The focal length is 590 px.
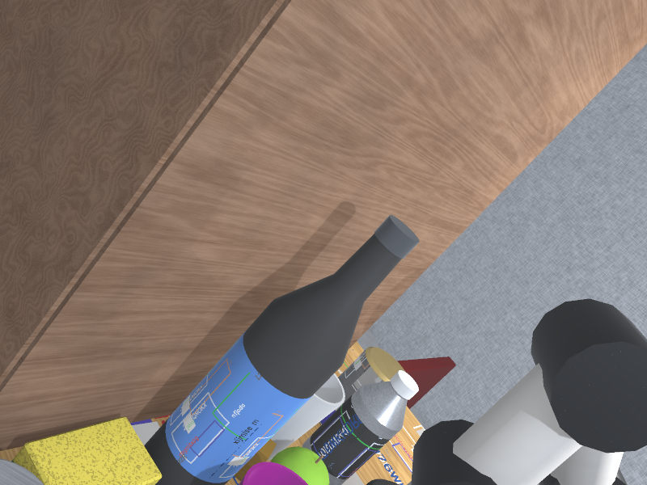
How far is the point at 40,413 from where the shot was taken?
1.409 feet

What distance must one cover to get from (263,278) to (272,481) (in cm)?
17.2

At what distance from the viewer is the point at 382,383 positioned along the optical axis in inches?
25.86

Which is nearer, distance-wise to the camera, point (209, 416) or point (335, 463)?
point (209, 416)

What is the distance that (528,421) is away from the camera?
0.555 metres

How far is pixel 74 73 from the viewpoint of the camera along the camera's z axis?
36.7cm

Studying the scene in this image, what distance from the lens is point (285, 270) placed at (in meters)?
0.507

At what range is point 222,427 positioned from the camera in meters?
0.469

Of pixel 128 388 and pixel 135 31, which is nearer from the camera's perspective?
pixel 135 31

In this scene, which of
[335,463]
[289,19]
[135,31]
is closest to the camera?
[289,19]

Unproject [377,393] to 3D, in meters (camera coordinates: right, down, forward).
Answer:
(0.058, 0.164, 0.645)

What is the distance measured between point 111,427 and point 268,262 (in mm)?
186

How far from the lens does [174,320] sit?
452 mm

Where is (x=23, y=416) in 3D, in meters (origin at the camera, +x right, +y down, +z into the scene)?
(-0.211, 0.123, 0.419)

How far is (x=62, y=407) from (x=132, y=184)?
211mm

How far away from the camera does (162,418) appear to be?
1.870ft

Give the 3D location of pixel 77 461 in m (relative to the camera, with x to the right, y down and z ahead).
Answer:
(-0.181, 0.161, 0.438)

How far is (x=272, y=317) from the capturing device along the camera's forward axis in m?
0.456

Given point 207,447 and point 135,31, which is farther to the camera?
point 207,447

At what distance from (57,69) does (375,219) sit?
0.289 m

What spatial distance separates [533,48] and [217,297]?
0.330 meters

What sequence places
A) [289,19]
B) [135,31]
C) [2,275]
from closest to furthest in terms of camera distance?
[289,19] → [135,31] → [2,275]

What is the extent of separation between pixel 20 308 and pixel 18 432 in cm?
11.8
